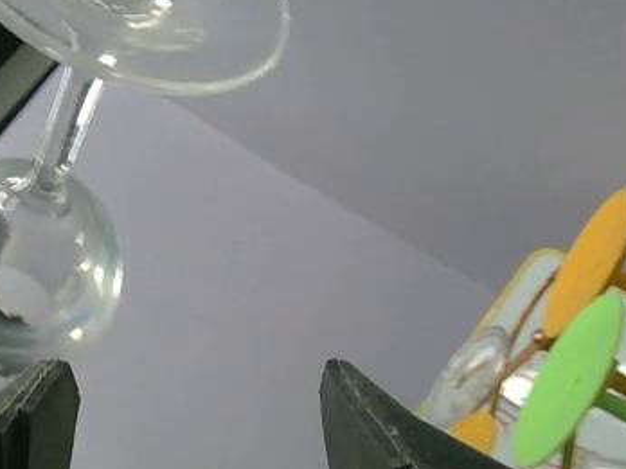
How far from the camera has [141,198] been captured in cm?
98.9

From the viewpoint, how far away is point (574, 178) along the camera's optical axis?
30.21 inches

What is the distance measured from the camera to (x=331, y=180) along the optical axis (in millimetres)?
1001

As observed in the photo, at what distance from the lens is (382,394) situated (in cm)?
11.8

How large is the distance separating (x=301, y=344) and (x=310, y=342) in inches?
0.51

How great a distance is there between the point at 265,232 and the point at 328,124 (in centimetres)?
19.6

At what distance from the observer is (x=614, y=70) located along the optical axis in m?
0.64

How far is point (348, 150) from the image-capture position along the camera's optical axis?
0.92m

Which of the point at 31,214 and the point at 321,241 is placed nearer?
the point at 31,214

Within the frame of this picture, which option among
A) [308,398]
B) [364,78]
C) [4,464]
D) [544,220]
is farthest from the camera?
[308,398]

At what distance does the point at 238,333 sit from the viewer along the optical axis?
0.95m

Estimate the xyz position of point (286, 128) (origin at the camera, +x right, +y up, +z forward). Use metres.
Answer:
(-0.037, 0.139, 0.946)

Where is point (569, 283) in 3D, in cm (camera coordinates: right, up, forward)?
(12.4, -2.4, 35.9)

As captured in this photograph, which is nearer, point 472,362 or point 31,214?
point 31,214

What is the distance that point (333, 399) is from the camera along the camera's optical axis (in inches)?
5.12

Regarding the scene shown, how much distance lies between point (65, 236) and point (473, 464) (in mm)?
135

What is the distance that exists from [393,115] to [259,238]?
11.18 inches

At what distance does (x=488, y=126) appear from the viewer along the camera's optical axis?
76.2 centimetres

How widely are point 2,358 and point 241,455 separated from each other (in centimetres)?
73.5

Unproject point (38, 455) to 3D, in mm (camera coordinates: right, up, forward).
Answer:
(-45, -37, 110)

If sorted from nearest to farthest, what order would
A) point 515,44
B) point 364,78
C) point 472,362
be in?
point 472,362, point 515,44, point 364,78

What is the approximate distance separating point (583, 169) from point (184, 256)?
50.9 centimetres

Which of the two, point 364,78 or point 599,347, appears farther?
point 364,78
